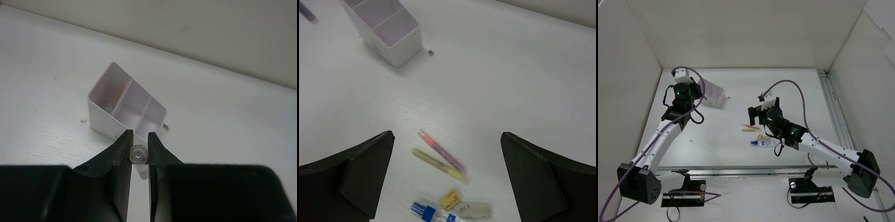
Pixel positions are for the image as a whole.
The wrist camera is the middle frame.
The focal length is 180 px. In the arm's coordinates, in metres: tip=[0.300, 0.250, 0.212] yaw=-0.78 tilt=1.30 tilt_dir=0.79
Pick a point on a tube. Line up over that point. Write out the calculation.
Tube: pixel (426, 212)
Spot straight below the gripper: (448, 169)
Offset right in the picture ≈ -0.035 m
Offset up in the picture ≈ -0.068 m
Picture right, in the arm's axes = (cos(yaw), sin(yaw)) = (cos(-0.78), sin(-0.78)) = (0.711, -0.703)
Picture up, in the arm's axes = (-sin(yaw), cos(yaw)) = (0.703, 0.711)
Move = offset right × picture right + offset up × picture up = -0.035 × (0.711, -0.703) + (-0.068) × (0.703, 0.711) = (-0.073, -0.024) m
New position = tip + move = (0.300, 0.250) + (-0.073, -0.024) = (0.227, 0.226) m
Length of the move = √((-0.073)² + (-0.024)²) = 0.077 m
Lined up before moving (within 0.02 m)? 0.077 ≥ 0.02, so no
